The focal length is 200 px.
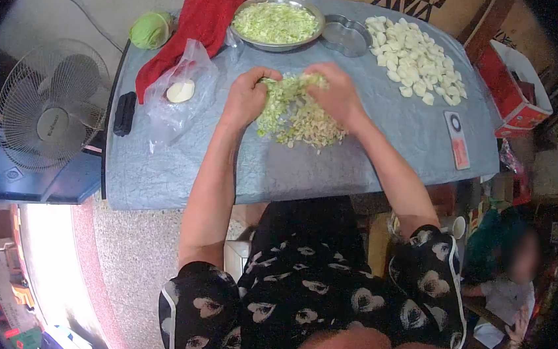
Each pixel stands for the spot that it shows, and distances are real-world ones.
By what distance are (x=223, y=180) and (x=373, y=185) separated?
0.934ft

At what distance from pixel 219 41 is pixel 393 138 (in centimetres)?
43.0

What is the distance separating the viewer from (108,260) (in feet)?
3.198

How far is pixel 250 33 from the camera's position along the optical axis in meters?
0.338

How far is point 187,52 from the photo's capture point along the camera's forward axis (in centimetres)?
25.0

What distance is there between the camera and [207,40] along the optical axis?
0.355 meters

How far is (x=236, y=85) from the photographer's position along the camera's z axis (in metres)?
0.306

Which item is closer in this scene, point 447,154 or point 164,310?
point 164,310

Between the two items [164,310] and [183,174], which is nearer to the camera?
[164,310]

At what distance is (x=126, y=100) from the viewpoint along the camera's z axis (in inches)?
14.45

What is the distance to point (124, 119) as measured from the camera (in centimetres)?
36.5

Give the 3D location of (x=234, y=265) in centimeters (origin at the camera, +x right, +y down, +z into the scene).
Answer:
(-14.9, 30.8, 62.6)

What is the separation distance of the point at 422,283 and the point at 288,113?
1.239ft

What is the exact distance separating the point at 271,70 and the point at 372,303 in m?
0.422

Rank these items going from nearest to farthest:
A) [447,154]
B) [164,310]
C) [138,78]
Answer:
[164,310], [138,78], [447,154]

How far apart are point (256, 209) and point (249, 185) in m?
0.752

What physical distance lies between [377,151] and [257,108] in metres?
0.208

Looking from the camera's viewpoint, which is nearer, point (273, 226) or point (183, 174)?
point (183, 174)

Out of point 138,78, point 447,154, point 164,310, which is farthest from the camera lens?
point 447,154

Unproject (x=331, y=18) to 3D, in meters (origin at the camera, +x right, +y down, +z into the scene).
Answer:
(0.140, -0.404, 0.399)

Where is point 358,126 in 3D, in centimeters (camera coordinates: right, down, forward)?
(13.1, -7.8, 30.8)

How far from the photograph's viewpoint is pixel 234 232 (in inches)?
41.17

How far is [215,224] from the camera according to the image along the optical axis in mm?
316
